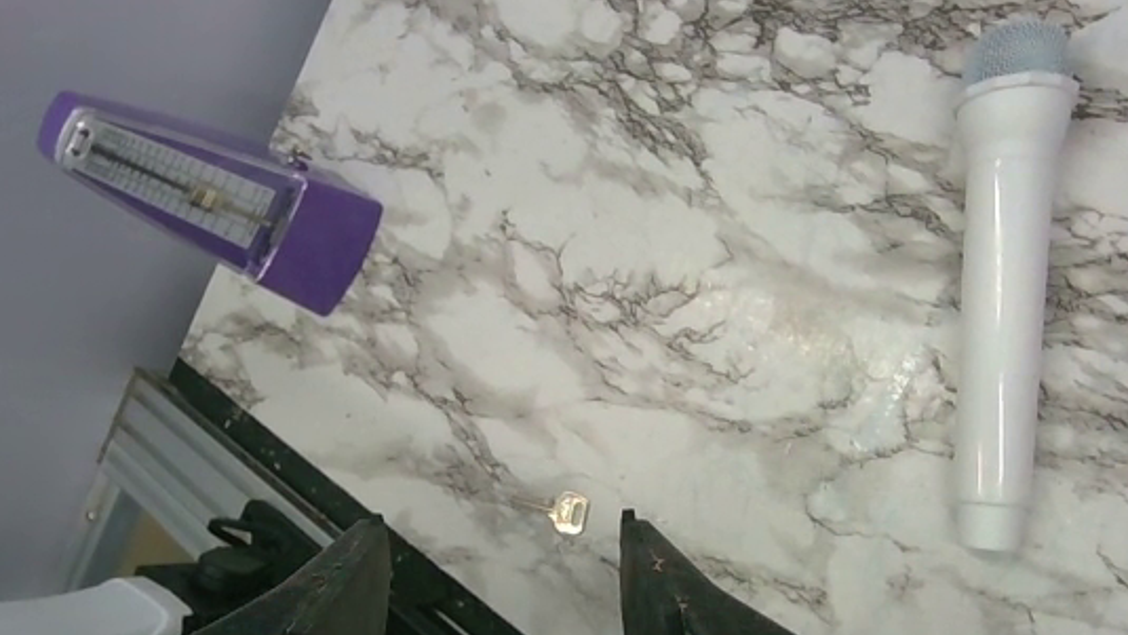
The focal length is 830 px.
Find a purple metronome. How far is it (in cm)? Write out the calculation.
Pixel: (285, 224)
Endpoints: (51, 107), (362, 263)
Size in the image = √((362 − 51)² + (263 − 107)²) = 348 px
Physical size ≈ 20.8 cm
Depth = focal length × physical size ÷ size in the image = 830 × 20.8 ÷ 348 = 49.6 cm
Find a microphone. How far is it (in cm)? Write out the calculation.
Pixel: (1021, 89)
Endpoints: (965, 546), (1026, 20)
Size in the image = √((1026 − 965)² + (546 − 20)²) = 530 px
Physical size ≈ 23.0 cm
Depth = focal length × physical size ÷ size in the image = 830 × 23.0 ÷ 530 = 36.0 cm
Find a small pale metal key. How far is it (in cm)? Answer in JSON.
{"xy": [566, 511], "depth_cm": 49.3}
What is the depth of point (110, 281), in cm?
66.4
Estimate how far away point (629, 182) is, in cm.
49.4
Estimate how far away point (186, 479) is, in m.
0.670
